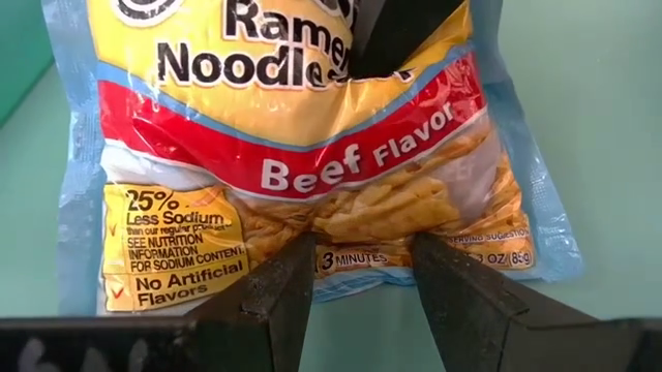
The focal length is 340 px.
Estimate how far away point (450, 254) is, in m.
0.087
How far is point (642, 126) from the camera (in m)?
0.118
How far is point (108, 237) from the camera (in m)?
0.085
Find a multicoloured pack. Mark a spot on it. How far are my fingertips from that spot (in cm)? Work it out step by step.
Where the fingertips would meet: at (365, 247), depth ≈ 11.0 cm
Multicoloured pack: at (242, 149), depth ≈ 8.1 cm
Ahead = object depth - fingertip depth = 8.1 - 11.0 = -2.9 cm
Right of the fingertips ≈ -3.2 cm
Down from the fingertips ≈ -2.9 cm
Distance = sqrt(ahead^2 + right^2 + down^2) = sqrt((-2.9)^2 + (-3.2)^2 + (-2.9)^2) = 5.2 cm
